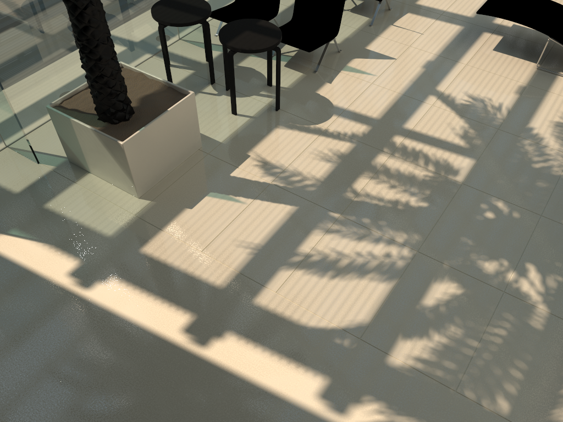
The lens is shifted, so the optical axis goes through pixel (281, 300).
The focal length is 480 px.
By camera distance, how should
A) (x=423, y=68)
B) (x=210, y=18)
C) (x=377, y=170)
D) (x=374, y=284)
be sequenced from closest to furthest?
(x=374, y=284), (x=377, y=170), (x=423, y=68), (x=210, y=18)

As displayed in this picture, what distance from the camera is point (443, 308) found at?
4.07 meters

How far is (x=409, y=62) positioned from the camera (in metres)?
6.36

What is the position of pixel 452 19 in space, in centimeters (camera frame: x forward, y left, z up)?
(708, -252, 415)

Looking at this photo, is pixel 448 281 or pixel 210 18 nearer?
pixel 448 281

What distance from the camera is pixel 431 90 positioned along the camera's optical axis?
5989mm

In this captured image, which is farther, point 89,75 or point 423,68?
point 423,68

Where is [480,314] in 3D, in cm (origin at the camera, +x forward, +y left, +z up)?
(405, -168, -12)

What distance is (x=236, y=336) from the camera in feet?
12.7

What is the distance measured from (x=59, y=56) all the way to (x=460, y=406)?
5347 millimetres

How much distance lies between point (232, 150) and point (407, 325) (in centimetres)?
273

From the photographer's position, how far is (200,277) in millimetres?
4216

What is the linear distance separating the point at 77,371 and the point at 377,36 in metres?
6.01

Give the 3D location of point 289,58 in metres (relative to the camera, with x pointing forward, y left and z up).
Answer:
(6.36, -0.11, 3.21)

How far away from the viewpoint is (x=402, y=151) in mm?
5276

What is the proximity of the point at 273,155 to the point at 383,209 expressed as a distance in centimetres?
137

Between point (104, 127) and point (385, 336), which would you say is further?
point (104, 127)

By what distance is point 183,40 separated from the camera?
258 inches

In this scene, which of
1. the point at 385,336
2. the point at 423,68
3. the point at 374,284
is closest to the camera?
the point at 385,336

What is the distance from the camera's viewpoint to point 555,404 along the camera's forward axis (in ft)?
11.8

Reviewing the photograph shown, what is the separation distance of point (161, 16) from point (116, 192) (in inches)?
86.0

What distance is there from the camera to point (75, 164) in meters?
5.05

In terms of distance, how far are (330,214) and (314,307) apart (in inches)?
44.5
